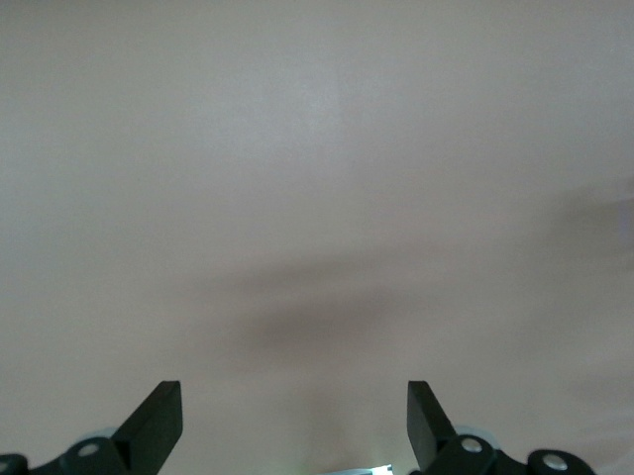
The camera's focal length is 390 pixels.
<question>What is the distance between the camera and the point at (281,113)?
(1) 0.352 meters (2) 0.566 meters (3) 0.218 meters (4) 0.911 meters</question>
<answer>(2)</answer>
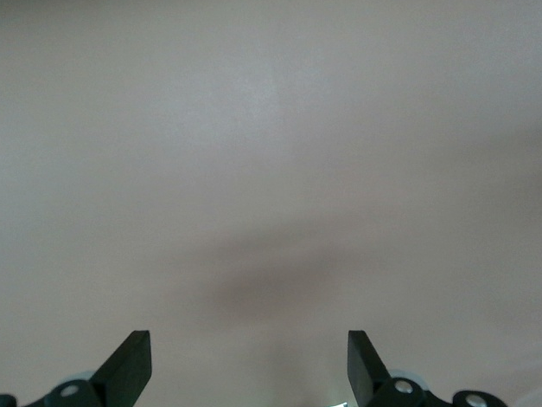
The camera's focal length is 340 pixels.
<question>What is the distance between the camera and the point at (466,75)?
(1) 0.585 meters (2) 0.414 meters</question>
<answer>(1)</answer>
